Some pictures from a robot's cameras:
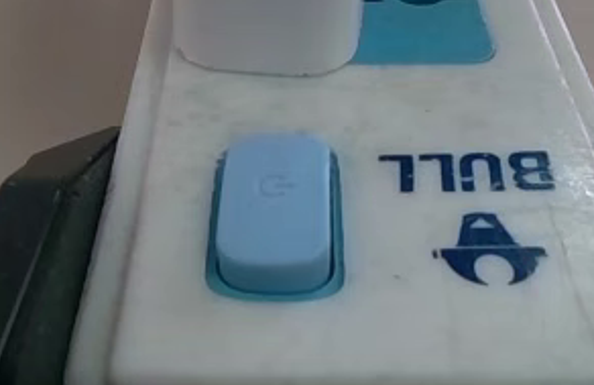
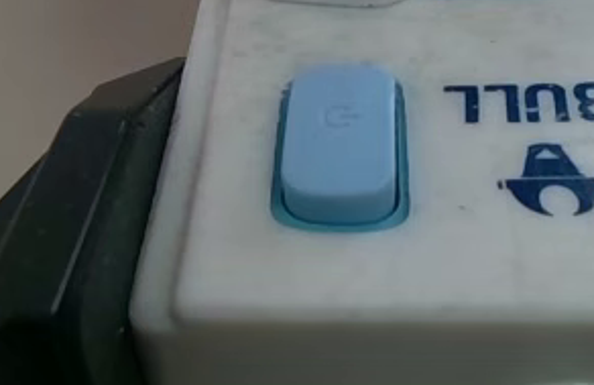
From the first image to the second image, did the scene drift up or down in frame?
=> up
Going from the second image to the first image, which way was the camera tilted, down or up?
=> up
